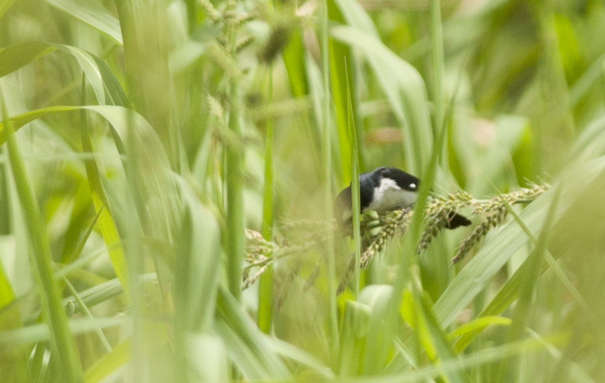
[request] Estimate depth: the small bird at <386, 195>. Measure in centimetres. No need to be exact.
[reply] Looks like 49cm.
